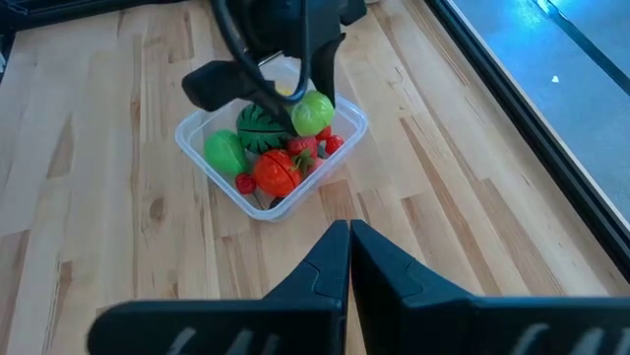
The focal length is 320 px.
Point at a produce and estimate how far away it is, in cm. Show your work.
Location: (223, 151)
Opposite edges: (214, 133), (235, 175)
Apparent size = √((235 − 214)² + (175 − 133)²) = 47 px
Real size ≈ 5.5 cm
Distance = focal length × real size ÷ apparent size = 320 × 5.5 ÷ 47 = 37.4 cm
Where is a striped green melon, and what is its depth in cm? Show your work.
Location: (263, 136)
Opposite edges: (239, 113), (274, 148)
Apparent size = √((274 − 239)² + (148 − 113)²) = 49 px
Real size ≈ 6.0 cm
Distance = focal length × real size ÷ apparent size = 320 × 6.0 ÷ 49 = 39.2 cm
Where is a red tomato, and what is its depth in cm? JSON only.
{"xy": [336, 141], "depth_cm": 38.5}
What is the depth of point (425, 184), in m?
0.390
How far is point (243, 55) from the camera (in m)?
0.265
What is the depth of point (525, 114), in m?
0.416
